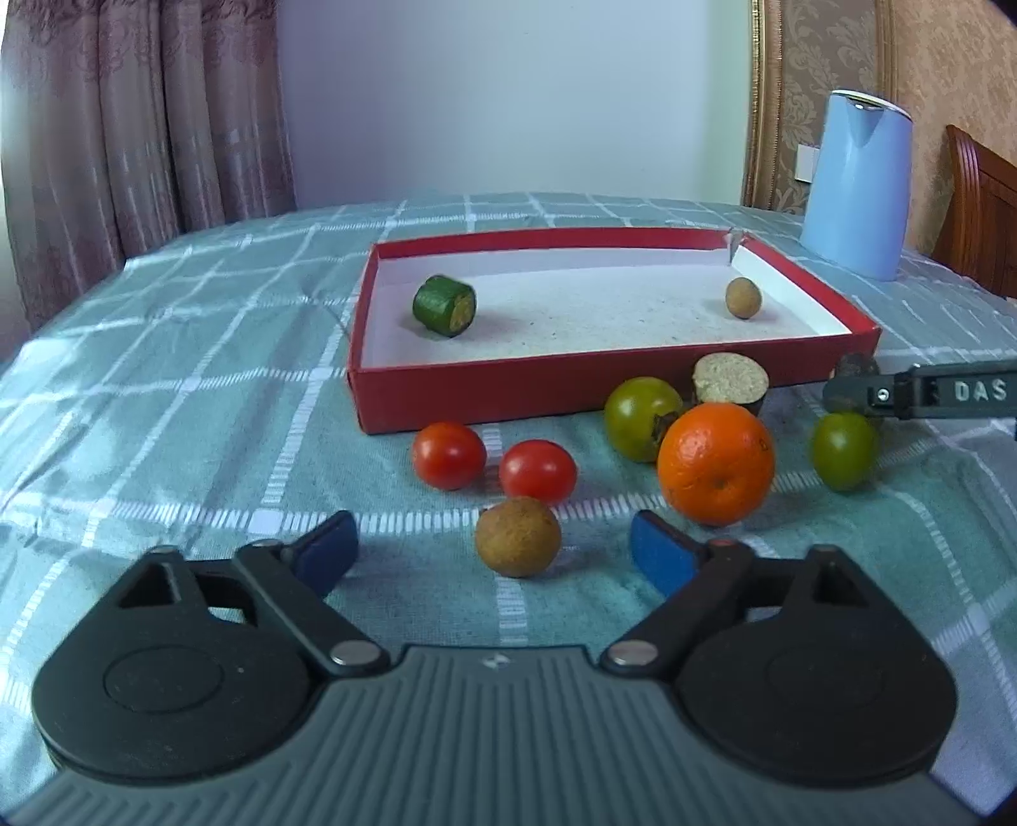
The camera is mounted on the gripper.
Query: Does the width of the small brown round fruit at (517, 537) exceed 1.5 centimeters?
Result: Yes.
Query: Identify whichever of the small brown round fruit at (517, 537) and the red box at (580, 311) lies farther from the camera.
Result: red box
